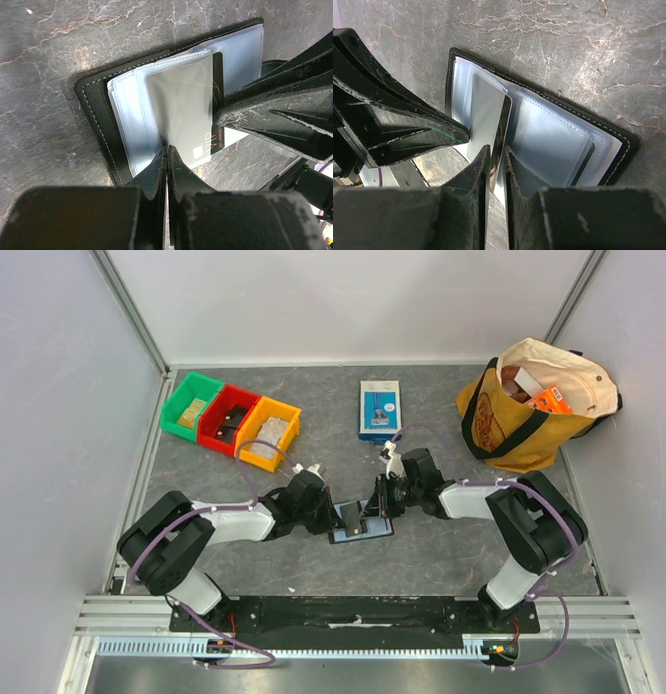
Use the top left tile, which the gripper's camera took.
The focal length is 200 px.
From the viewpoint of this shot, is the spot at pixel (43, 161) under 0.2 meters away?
Yes.
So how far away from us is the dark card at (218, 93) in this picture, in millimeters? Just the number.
152
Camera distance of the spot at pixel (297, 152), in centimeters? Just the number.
14.3
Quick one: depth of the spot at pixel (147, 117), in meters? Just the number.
0.128
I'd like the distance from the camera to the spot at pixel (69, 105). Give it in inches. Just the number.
4.1
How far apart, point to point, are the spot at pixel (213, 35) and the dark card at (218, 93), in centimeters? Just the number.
4.1
